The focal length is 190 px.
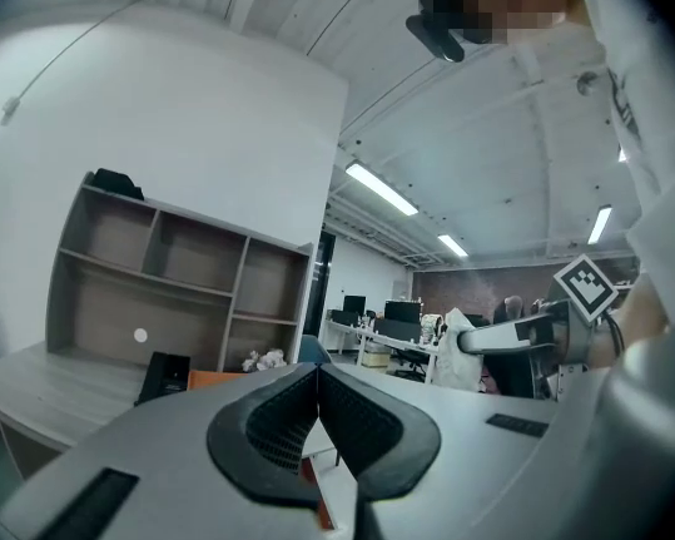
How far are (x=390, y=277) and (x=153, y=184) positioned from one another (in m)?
5.35

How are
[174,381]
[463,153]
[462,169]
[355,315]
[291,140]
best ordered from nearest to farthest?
[174,381], [291,140], [463,153], [462,169], [355,315]

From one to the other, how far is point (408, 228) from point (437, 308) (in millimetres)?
2713

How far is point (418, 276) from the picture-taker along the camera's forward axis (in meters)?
5.75

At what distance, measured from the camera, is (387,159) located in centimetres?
195.1

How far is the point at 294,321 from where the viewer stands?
2.346ft

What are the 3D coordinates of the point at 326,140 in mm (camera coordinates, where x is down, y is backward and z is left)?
(-782, -1005, 54)

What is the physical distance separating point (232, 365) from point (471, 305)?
5.46m

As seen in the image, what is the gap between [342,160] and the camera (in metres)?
2.10

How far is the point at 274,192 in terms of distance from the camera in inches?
31.25

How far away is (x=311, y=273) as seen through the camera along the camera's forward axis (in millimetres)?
891

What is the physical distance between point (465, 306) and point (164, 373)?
5.72 metres

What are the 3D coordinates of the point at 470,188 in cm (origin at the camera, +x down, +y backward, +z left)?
(-113.3, -228.4, -189.2)

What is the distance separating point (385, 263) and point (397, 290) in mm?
913

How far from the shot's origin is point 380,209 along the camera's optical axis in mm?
3333

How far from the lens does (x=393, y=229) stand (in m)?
3.73

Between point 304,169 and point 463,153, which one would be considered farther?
point 463,153

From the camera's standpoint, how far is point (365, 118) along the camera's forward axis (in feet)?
5.27

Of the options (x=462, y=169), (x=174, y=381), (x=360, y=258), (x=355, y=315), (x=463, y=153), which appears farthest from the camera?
(x=360, y=258)

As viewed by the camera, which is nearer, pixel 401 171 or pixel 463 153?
pixel 463 153

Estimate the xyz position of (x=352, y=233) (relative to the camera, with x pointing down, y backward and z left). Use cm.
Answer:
(-80.7, -414.4, -33.9)

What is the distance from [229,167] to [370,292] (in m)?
4.52
